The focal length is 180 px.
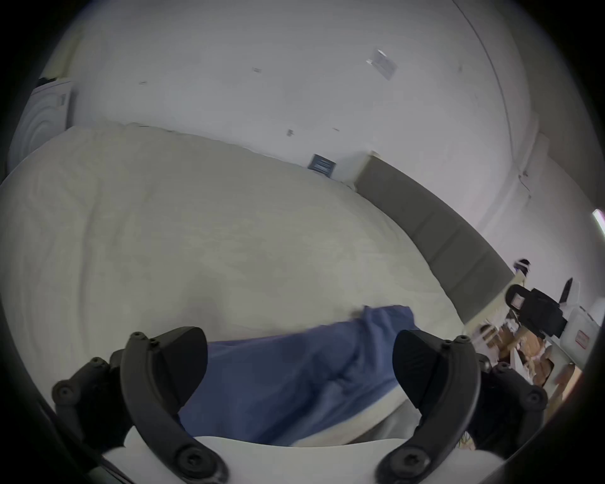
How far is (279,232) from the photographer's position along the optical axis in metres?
0.414

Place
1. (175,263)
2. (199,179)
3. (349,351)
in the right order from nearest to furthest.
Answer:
(175,263) < (349,351) < (199,179)

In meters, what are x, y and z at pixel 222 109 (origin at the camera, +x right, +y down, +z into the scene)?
(-0.441, -0.738, 0.745)

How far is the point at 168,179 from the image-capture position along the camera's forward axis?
35.5 centimetres

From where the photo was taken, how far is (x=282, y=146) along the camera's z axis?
3.318ft

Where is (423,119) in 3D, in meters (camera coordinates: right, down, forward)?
(1.024, -1.055, 1.059)

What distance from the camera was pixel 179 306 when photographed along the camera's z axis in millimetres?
188

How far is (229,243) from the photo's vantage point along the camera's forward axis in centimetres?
31.5

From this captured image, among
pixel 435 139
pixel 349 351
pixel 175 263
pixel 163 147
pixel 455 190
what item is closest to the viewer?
pixel 175 263

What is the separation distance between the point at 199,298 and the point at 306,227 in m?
0.339

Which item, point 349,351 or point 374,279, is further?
point 374,279

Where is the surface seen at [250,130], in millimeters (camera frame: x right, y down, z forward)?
(-306, -651, 884)

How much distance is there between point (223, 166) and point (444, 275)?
988 millimetres

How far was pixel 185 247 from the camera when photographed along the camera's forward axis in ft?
0.840

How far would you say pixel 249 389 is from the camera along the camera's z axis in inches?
6.15

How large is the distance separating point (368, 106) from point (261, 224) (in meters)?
1.172

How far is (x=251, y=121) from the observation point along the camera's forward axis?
33.55 inches

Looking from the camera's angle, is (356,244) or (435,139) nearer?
(356,244)

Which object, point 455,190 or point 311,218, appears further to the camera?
point 455,190

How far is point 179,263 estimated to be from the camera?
0.758 feet

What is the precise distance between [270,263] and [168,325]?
20.6 centimetres

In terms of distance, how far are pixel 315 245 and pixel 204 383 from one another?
37.0 centimetres

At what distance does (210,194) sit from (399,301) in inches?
22.30
